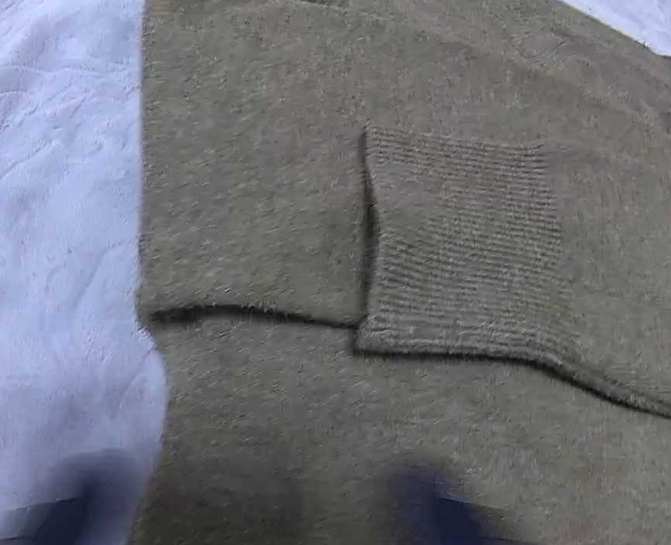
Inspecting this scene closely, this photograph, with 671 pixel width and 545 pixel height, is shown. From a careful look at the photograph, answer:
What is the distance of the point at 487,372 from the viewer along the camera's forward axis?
5.74 inches

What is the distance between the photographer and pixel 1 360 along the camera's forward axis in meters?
0.12

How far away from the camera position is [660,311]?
16.8 centimetres

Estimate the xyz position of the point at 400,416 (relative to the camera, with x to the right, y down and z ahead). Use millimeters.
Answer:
(20, 42, 135)

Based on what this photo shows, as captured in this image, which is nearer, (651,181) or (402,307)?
(402,307)

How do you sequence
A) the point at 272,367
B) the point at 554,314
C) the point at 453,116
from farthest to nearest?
the point at 453,116
the point at 554,314
the point at 272,367

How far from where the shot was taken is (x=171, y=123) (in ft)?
0.50

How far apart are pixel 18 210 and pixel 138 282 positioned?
0.185ft

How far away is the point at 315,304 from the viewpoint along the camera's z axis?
140 millimetres

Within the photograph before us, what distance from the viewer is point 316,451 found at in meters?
0.13

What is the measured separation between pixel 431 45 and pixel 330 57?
0.05 meters

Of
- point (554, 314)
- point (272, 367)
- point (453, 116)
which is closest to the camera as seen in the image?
point (272, 367)

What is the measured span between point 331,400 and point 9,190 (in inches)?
5.22

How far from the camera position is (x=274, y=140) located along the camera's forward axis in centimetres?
16.0

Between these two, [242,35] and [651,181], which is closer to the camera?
[242,35]

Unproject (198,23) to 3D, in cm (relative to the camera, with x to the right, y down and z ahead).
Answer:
(-5.1, -10.3, 16.9)

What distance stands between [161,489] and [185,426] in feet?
0.06

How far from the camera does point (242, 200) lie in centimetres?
15.0

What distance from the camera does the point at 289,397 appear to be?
13.1 cm

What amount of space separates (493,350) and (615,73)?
0.634 ft

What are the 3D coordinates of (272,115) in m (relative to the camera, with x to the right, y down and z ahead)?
(-0.021, -0.057, 0.163)

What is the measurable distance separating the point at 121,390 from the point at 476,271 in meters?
0.12

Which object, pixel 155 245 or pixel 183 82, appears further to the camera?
pixel 183 82
